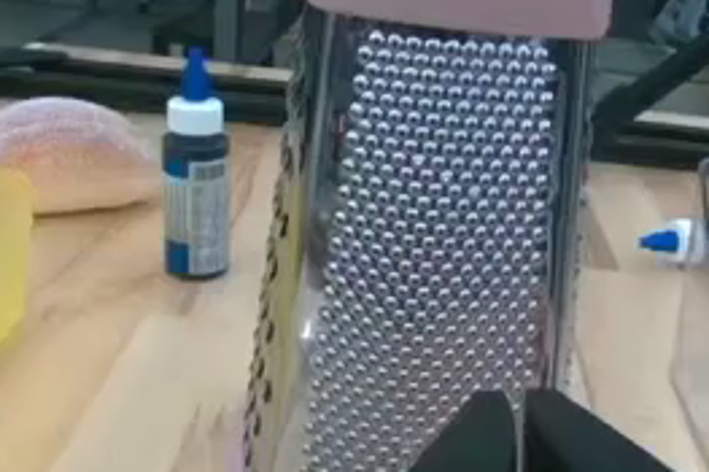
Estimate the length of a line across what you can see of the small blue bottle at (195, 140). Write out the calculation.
Actual size: about 12.0 cm
Endpoints: (193, 49), (199, 279)
Size in pixels = sqrt((199 - 193)^2 + (279 - 49)^2) = 230 px
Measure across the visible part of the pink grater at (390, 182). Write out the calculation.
Actual size: about 8.0 cm
Endpoints: (283, 168), (577, 207)
Size in pixels = sqrt((577 - 283)^2 + (207 - 168)^2) = 297 px
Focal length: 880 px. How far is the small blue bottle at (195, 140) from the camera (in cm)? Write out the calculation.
Distance = focal length * actual size / size in pixels = 880 * 12.0 / 230 = 45.9 cm
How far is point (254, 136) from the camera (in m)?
0.703
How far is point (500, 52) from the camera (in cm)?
21.4
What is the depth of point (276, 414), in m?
0.254
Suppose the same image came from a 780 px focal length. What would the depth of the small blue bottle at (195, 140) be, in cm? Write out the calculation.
Distance = focal length * actual size / size in pixels = 780 * 12.0 / 230 = 40.7 cm
